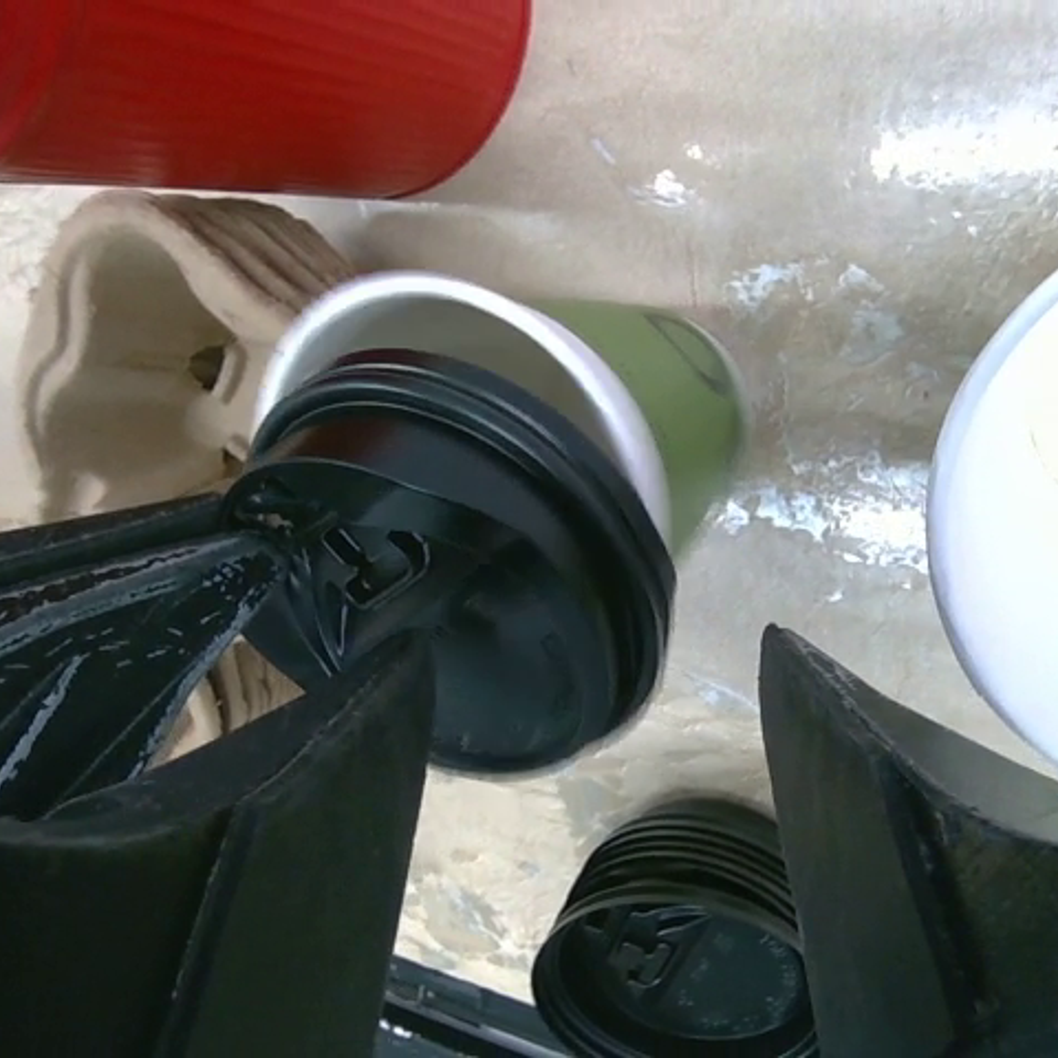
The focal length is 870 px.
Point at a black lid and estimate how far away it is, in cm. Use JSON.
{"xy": [455, 512], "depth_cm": 13.1}
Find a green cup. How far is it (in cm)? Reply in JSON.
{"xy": [640, 369], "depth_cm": 16.6}
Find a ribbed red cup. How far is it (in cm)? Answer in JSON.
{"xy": [311, 98], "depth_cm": 18.6}
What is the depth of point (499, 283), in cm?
26.2
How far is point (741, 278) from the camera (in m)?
0.23
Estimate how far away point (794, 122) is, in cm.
21.4
